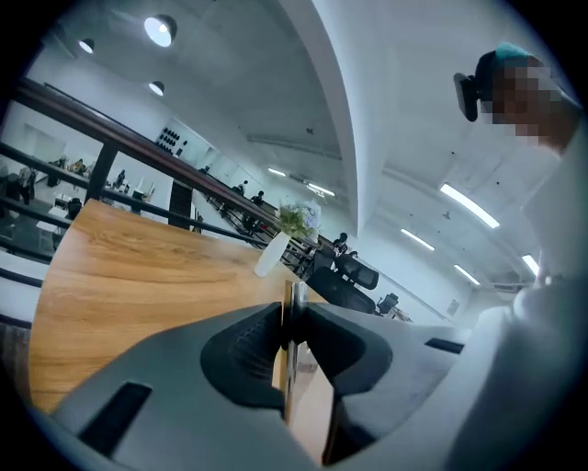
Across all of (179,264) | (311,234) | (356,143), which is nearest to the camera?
(179,264)

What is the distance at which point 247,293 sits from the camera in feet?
1.33

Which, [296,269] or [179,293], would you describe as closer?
[179,293]

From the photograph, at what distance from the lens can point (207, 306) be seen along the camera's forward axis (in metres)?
0.26

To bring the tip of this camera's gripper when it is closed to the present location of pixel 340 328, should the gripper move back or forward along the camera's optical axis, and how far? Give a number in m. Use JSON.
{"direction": "back", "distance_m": 0.044}

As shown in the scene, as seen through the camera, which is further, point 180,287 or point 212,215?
point 212,215

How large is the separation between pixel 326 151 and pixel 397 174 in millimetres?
1889

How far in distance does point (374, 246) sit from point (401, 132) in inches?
155.80

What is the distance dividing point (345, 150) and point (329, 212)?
399.6 cm

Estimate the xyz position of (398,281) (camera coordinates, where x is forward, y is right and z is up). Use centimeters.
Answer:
(437.1, 396.2, -175.1)

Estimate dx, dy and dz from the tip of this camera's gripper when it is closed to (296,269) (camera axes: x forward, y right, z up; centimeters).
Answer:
(246.7, 5.6, -59.8)

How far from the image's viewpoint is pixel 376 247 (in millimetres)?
4826

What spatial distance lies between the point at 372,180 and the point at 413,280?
4325 millimetres

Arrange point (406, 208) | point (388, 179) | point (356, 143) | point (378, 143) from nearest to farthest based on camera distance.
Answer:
point (356, 143) < point (378, 143) < point (388, 179) < point (406, 208)

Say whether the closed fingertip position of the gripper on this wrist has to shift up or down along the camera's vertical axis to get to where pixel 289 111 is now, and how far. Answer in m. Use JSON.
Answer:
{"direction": "up", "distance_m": 2.885}

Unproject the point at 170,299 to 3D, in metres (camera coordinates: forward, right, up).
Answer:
(0.207, -0.240, -0.126)

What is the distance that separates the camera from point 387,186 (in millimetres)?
3311

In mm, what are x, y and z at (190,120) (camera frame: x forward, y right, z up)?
(3074, -3257, 3655)

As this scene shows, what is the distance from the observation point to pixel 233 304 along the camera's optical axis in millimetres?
325

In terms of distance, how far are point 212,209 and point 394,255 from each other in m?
6.59

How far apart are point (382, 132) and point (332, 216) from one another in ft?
12.13

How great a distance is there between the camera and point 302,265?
2.48 meters

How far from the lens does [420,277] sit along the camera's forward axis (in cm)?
409.1

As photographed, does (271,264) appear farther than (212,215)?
No

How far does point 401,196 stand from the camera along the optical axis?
10.731 feet

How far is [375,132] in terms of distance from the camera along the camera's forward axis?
156.7cm

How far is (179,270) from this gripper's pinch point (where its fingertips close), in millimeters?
348
